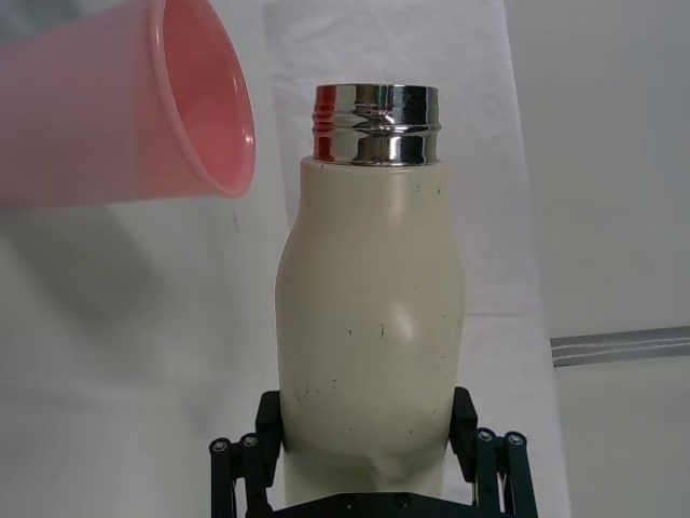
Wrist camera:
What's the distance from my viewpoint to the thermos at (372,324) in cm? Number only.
13.0

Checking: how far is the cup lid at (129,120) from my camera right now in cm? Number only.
11.7

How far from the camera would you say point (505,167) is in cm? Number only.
54.8

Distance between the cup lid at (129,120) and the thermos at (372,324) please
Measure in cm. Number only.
9.0

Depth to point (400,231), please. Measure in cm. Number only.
12.6

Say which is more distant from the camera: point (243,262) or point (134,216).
point (243,262)

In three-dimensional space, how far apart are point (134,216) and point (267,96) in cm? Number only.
33.7

